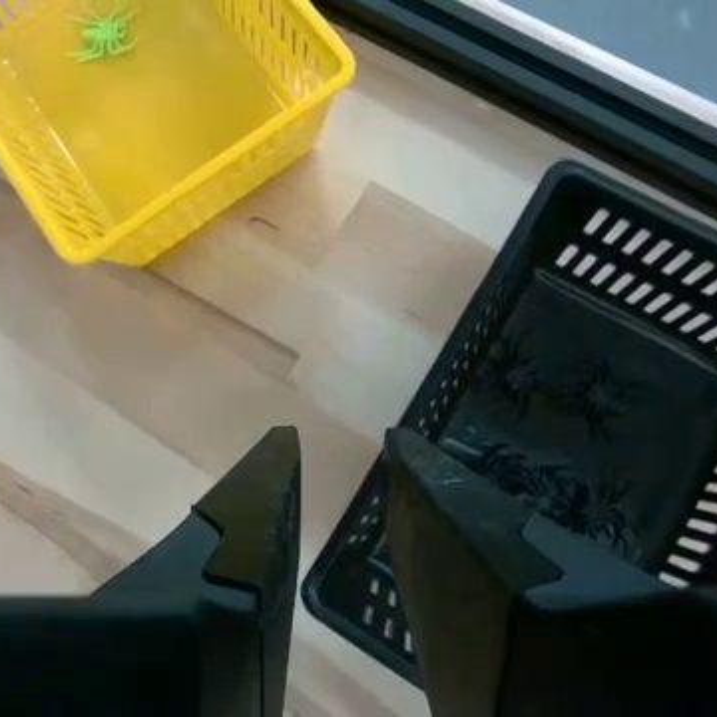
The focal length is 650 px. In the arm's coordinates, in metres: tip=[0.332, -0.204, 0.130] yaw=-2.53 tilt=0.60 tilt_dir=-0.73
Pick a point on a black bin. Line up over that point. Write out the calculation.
Black bin: pixel (616, 419)
Spot straight below the gripper: (378, 486)
Offset right in the picture ~ 0.085 m
Offset up in the picture ~ 0.022 m
Picture right, in the arm's axes = (cos(yaw), sin(yaw)) = (cos(-2.53), sin(-2.53)) = (-0.819, -0.574)
Picture up, in the arm's axes = (-sin(yaw), cos(yaw)) = (0.574, -0.819)
Move = offset right * picture right + offset up * picture up = 0.085 * (-0.819, -0.574) + 0.022 * (0.574, -0.819) = (-0.057, -0.067) m
New position = tip + move = (0.332, -0.204) + (-0.057, -0.067) = (0.275, -0.271) m
Length of the move = sqrt((-0.057)**2 + (-0.067)**2) = 0.088 m
Lined up before the move (within 0.02 m)? 0.088 >= 0.02, so no
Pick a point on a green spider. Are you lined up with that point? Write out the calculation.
Green spider: pixel (102, 34)
Spot straight below the gripper: (378, 486)
Offset right in the picture ~ -0.111 m
Offset up in the picture ~ 0.188 m
Picture right, in the arm's axes = (cos(yaw), sin(yaw)) = (cos(-2.53), sin(-2.53)) = (-0.819, -0.574)
Picture up, in the arm's axes = (-sin(yaw), cos(yaw)) = (0.574, -0.819)
Move = offset right * picture right + offset up * picture up = -0.111 * (-0.819, -0.574) + 0.188 * (0.574, -0.819) = (0.199, -0.090) m
New position = tip + move = (0.332, -0.204) + (0.199, -0.090) = (0.531, -0.294) m
Length of the move = sqrt(0.199**2 + (-0.090)**2) = 0.218 m
Lined up (within 0.02 m)? 0.218 >= 0.02, so no
